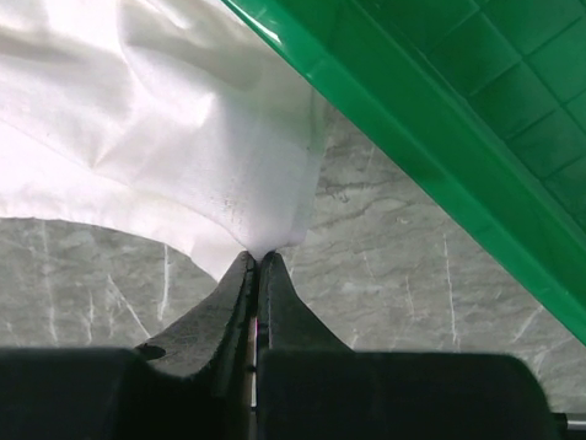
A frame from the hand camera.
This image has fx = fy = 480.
**Question:** Along the viewing direction, how far away is point (564,298) in centimeters?
**Answer:** 18.6

**Question:** Now find how far point (344,145) is from point (374,200). Measure in centimeters.
**Answer:** 3.5

**Question:** depth of point (281,423)
Measure in centimeters.
**Answer:** 3.1

**Question:** I need to know which of point (415,204) and point (510,255) is farther from the camera.
**Answer:** point (415,204)

**Question:** Distance from point (415,204) to point (564,298) in centimeters?
**Answer:** 8.1

**Question:** Ranking point (165,352) and point (344,145) by distance from the camera, which comes out farther?
**Answer:** point (344,145)

